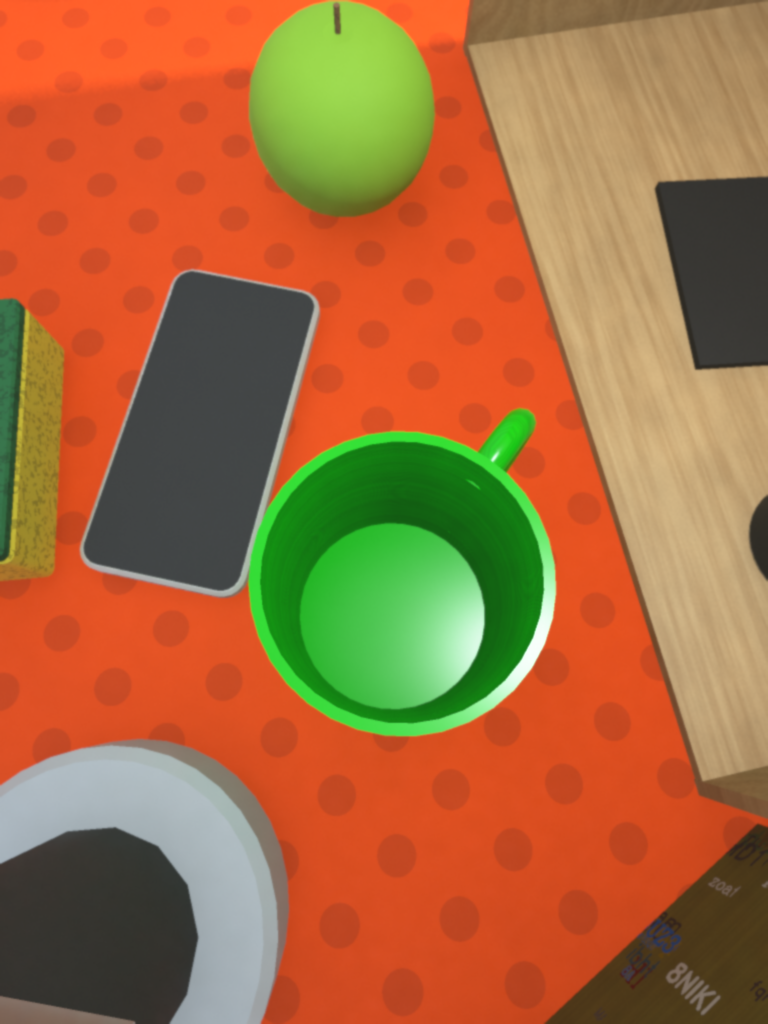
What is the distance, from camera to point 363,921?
0.23 metres

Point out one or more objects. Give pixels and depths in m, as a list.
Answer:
- phone [203,435]: 0.270 m

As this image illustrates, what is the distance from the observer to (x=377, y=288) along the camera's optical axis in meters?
0.30

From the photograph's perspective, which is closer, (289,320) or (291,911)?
(291,911)

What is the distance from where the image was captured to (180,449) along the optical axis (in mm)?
268

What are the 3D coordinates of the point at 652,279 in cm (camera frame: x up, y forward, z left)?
(10.9, 29.6, -12.6)

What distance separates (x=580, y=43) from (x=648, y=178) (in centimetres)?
9.0

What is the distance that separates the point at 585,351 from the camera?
286 mm

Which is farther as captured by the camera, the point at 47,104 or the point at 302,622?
the point at 47,104

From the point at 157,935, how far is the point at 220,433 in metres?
0.18

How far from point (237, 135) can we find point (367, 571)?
9.28 inches

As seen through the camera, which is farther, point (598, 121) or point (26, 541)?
point (598, 121)

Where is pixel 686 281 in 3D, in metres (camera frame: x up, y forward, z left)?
(0.107, 0.291, -0.140)

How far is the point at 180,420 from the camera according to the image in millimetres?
271

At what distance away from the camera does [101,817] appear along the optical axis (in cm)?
20.5

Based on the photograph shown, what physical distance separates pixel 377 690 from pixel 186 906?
3.71 inches

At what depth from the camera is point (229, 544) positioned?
257mm

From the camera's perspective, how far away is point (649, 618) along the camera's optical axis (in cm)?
25.6
